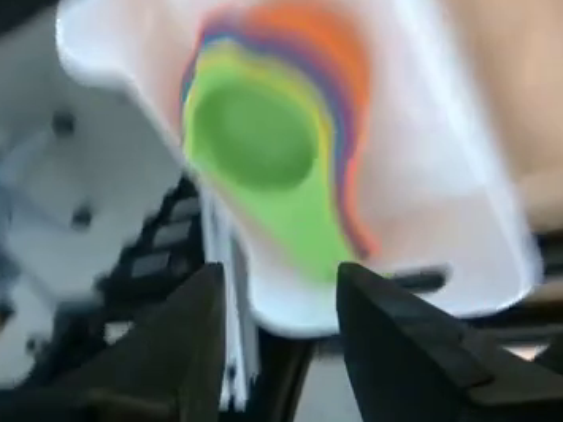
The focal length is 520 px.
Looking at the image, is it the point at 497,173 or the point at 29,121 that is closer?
the point at 497,173

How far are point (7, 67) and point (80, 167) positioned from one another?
32.6 centimetres

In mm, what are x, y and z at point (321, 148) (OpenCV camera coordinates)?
(15, -25, 203)

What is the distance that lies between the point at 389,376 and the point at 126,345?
0.041 metres

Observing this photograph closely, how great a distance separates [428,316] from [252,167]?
147 millimetres

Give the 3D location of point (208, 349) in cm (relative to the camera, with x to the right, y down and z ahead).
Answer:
(-1.1, 2.0, 7.6)

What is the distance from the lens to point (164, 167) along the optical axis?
1.341m

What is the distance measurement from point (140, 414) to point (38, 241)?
6.048 ft

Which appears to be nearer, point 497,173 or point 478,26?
point 478,26

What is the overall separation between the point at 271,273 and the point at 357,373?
6.90 inches

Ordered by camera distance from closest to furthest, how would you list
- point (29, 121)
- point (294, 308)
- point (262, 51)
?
point (262, 51), point (294, 308), point (29, 121)

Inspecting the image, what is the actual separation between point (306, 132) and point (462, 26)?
0.300 ft

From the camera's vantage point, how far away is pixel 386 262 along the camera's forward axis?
0.259 meters

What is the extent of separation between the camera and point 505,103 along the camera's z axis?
24.8cm

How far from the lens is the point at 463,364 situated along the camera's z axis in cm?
6.7

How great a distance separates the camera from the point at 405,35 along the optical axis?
0.240 meters

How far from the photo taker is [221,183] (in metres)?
0.231

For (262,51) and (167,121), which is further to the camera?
(167,121)

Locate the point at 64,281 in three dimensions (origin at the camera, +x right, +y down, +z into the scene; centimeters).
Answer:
(-80.0, 26.0, 183.8)

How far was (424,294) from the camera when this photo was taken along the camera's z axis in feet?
0.814

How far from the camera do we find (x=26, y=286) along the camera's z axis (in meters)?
1.672

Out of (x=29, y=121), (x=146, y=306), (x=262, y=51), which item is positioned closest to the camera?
(x=262, y=51)

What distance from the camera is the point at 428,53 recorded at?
24.2 centimetres
